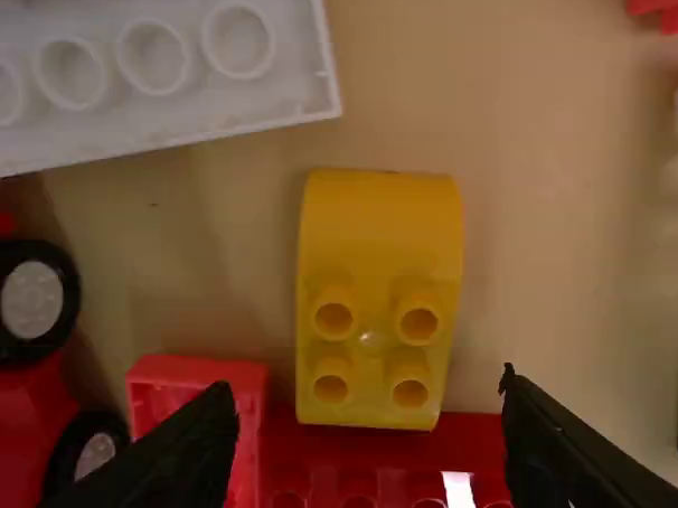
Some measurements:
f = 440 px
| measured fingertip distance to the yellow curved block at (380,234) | 3.7 centimeters. |
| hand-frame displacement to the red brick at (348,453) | Left 0.5 centimeters, then down 2.0 centimeters, then forward 0.3 centimeters. |
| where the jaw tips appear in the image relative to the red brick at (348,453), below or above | Above. |
